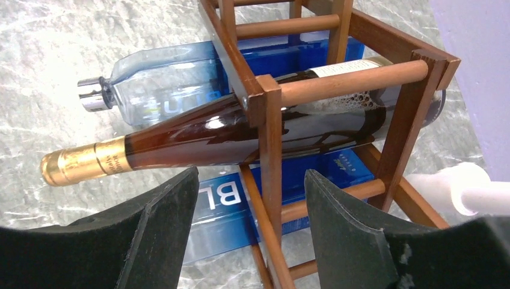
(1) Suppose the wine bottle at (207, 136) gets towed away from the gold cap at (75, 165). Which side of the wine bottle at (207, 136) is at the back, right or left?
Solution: left
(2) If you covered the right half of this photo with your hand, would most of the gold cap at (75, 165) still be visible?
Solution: yes
